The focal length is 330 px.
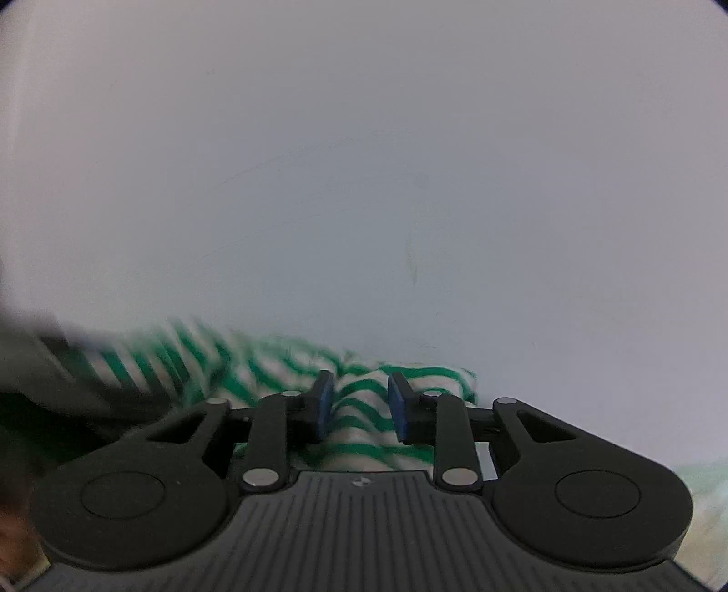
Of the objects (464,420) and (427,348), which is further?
(427,348)

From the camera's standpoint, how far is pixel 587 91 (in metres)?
0.179

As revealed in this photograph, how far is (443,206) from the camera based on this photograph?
9.72 inches

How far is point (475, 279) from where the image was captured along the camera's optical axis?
25.8 centimetres

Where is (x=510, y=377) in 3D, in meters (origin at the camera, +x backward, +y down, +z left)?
(-0.275, 0.069, -0.129)

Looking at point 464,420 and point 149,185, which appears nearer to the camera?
point 464,420

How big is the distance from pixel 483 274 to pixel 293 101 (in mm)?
213

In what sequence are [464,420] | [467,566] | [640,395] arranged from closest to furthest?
[467,566] < [464,420] < [640,395]

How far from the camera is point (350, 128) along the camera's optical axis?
24.5 centimetres

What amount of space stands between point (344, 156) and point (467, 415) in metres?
0.229

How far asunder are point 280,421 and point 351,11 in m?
0.297

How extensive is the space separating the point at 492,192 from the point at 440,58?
0.112 meters

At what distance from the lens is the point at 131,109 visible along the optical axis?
301 mm

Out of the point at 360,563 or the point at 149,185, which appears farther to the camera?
the point at 149,185

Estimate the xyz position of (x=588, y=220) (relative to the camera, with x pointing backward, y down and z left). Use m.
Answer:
(-0.214, -0.059, -0.172)

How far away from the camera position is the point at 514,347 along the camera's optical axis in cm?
26.5

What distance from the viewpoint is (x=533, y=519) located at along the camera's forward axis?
0.043 meters

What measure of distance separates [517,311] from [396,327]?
0.103 meters

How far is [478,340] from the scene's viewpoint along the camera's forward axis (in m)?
0.273

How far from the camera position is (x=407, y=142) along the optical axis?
23.7 cm

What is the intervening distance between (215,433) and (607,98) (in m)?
0.306

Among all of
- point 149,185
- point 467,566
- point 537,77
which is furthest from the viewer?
point 149,185

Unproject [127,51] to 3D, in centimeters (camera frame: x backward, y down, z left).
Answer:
(-27.4, -32.5, 31.0)
